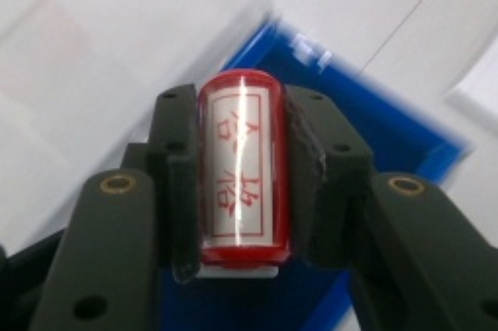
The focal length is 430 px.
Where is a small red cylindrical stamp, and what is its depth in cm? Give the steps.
Position in the image: (242, 177)
Edge pixels: (240, 71), (246, 266)
Apparent size = √((246 − 240)² + (266 − 71)²) = 195 px
True size ≈ 4.9 cm
Depth = focal length × true size ÷ apparent size = 430 × 4.9 ÷ 195 = 10.8 cm
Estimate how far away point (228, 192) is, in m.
0.101
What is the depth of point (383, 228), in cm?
7.2
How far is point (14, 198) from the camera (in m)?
0.163
